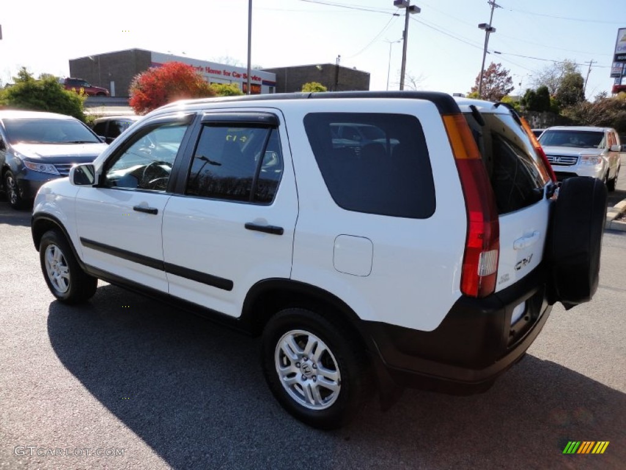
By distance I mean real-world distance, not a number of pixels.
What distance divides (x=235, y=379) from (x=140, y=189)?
1.55 m

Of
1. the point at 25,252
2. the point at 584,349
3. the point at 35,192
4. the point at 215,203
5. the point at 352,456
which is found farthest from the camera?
the point at 35,192

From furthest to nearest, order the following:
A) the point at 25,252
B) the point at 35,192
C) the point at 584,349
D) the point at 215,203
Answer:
the point at 35,192 > the point at 25,252 > the point at 584,349 > the point at 215,203

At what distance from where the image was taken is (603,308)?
465 centimetres

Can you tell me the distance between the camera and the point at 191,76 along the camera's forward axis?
22.1 metres

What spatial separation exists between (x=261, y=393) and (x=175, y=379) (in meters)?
0.63

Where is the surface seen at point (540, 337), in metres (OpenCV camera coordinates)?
(1.92, 0.87, 3.94)

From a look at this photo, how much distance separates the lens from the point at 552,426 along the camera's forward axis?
109 inches

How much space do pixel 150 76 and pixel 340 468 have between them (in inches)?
893

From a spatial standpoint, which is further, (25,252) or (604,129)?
(604,129)

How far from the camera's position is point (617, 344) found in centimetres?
385

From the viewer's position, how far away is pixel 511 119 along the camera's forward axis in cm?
281

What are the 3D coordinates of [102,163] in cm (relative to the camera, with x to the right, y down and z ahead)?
(-169, -58, 374)

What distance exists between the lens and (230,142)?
296cm

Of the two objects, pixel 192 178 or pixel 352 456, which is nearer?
pixel 352 456

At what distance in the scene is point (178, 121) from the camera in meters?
3.26

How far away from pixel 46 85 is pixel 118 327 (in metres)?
14.4

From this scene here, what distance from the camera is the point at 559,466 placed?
244 centimetres

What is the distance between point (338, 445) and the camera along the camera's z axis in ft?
8.42

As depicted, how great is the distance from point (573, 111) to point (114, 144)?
48.7 metres

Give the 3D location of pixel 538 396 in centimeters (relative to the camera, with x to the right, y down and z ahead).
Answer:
(149, 106, 307)

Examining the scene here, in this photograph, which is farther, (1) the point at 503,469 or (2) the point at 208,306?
(2) the point at 208,306

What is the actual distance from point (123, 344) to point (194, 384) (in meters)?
0.89
